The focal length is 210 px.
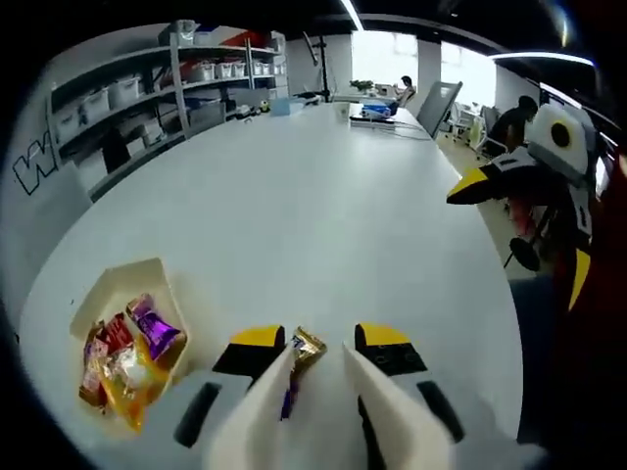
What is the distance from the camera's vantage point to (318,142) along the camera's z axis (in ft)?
1.719

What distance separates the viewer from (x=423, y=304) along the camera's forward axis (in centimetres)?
16.1

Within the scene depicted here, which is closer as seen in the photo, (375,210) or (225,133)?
(375,210)

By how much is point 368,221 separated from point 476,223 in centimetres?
16.9

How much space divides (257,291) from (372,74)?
5.585m

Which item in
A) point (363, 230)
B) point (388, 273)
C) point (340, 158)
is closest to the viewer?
point (388, 273)

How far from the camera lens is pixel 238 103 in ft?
6.830

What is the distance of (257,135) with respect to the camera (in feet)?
2.181

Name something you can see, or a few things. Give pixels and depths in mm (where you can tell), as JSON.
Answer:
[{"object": "white table", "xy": [323, 196], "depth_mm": 301}, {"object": "gold-wrapped candy", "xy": [306, 345], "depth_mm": 138}, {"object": "cream container", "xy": [110, 291]}, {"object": "purple candy", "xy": [287, 399]}]

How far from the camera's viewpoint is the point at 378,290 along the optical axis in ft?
0.582

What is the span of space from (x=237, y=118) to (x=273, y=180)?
3.629 feet

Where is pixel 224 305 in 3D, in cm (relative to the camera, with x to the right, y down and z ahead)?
(-8.6, 6.5, 17.0)

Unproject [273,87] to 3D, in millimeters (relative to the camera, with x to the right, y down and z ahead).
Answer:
(-904, -3043, 3407)

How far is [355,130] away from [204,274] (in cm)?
63.5

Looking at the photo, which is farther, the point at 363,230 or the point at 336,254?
the point at 363,230

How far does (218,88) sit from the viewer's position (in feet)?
7.862

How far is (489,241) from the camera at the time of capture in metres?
0.209

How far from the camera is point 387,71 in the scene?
366.4 cm
